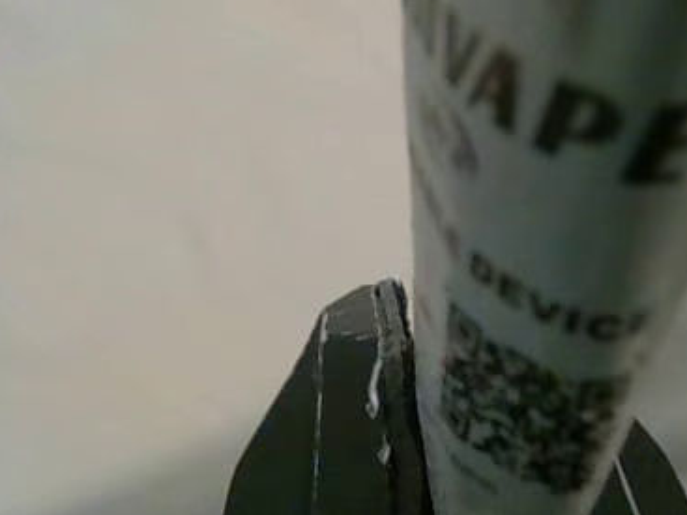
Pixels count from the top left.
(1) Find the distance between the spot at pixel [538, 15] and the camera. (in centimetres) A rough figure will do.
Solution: Depth: 4 centimetres.
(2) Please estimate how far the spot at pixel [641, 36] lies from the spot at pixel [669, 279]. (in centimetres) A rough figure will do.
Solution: I get 2 centimetres.
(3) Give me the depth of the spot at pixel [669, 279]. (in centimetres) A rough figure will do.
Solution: Estimated at 5 centimetres.
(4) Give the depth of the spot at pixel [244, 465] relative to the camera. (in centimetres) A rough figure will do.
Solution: About 7 centimetres.
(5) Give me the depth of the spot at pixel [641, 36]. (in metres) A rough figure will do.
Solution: 0.04 metres or so.
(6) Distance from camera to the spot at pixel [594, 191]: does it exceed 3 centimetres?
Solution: yep
